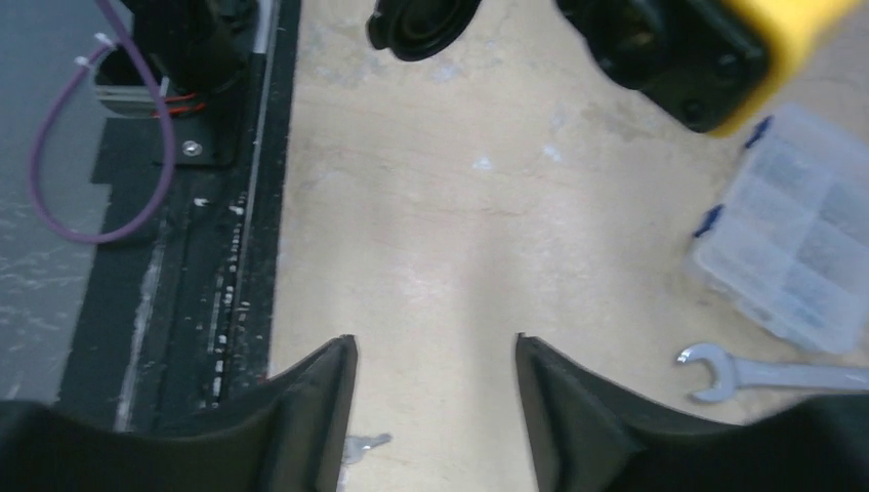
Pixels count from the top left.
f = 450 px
To be level with the silver wrench near [737, 373], the gripper must still advance twelve centimetres.
Relative to the camera, the key near [357, 443] sits at a depth of thirty-three centimetres.
Aligning the TCP with the key near [357, 443] requires a shift to the left.
